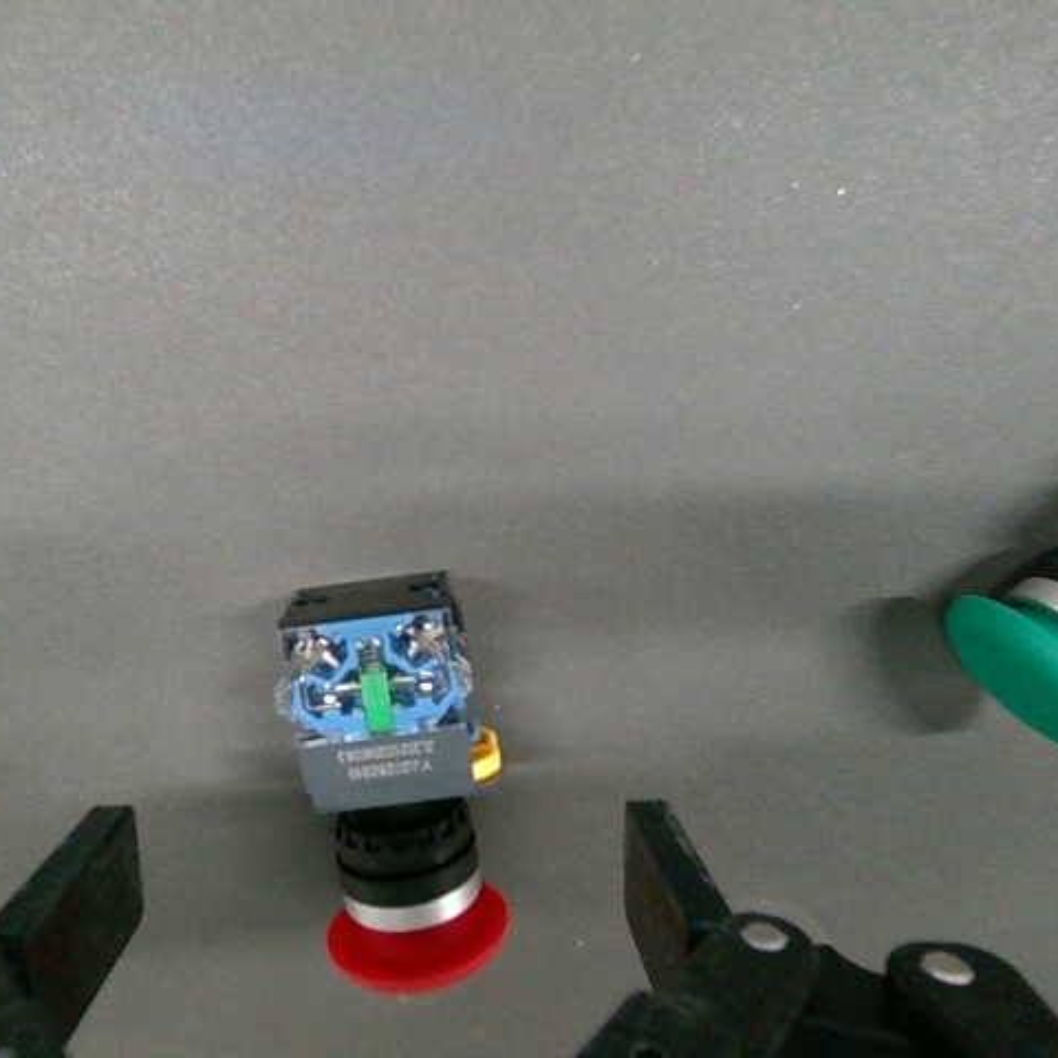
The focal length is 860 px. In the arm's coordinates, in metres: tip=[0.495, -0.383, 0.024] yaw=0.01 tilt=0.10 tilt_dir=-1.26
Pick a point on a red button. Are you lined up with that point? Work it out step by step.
Red button: at (386, 772)
Spot straight below the gripper: (386, 848)
Error right in the picture ≈ 0.000 m
Error up in the picture ≈ 0.016 m
Picture right, in the arm's axes = (cos(yaw), sin(yaw)) = (cos(0.01), sin(0.01)) = (1.000, 0.010)
Picture up, in the arm's axes = (-sin(yaw), cos(yaw)) = (-0.010, 1.000)
Move = error right * picture right + error up * picture up = 0.000 * (1.000, 0.010) + 0.016 * (-0.010, 1.000) = (0.000, 0.016) m
New position = tip + move = (0.495, -0.383) + (0.000, 0.016) = (0.495, -0.367) m
Distance to move = sqrt(0.000^2 + 0.016^2) = 0.016 m
Lined up (within 0.02 m)? 0.016 < 0.02, so yes
